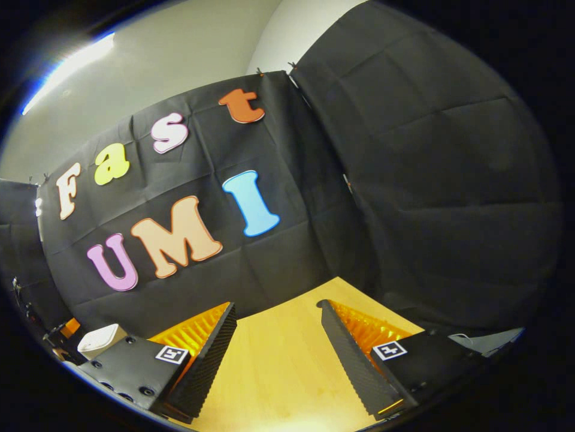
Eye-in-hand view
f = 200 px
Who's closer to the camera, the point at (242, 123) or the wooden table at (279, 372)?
The wooden table at (279, 372) is closer.

